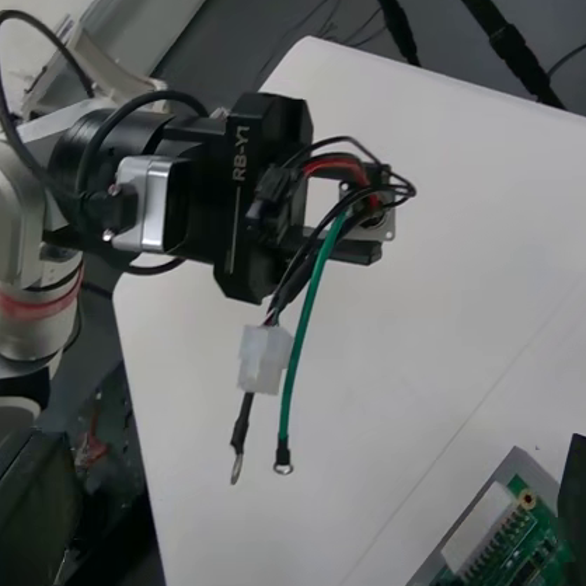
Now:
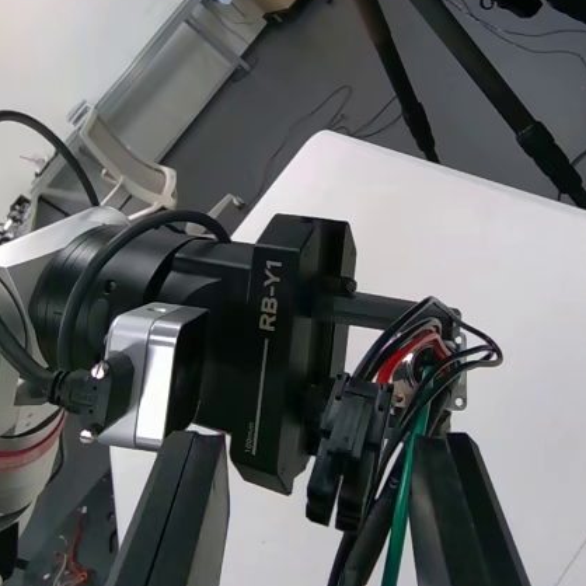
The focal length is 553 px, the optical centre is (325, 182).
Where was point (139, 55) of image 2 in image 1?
out of view
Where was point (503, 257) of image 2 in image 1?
[463, 146]
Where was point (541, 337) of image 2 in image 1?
[490, 212]
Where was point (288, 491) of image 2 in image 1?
[258, 302]
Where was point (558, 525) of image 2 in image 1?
[490, 355]
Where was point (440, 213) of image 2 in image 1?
[411, 110]
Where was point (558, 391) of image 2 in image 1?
[499, 255]
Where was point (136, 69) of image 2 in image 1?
out of view
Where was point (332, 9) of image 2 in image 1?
out of view
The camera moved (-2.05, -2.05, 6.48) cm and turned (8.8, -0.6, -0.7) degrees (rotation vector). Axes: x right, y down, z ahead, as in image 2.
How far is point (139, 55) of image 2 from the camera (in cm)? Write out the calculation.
In image 1: out of view, so can't triangulate
Depth by eye ~ 455.7 cm
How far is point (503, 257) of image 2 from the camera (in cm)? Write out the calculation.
In image 1: (463, 146)
Lens distortion: small
With the camera's turn undone = (463, 146) rotated by (-8.8, 0.6, 0.7) degrees = (469, 233)
Shift in x = 469 - 503 = -34 px
Pixels from centre = 469 - 325 = 144 px
Depth = (focal length * move right - pixels from centre * move ahead) / shift = (553 * (-2.05) - 144 * 6.48) / (-34) = (-1133.65 - 933.12) / (-34) = -2066.77 / (-34) = 60.8 cm
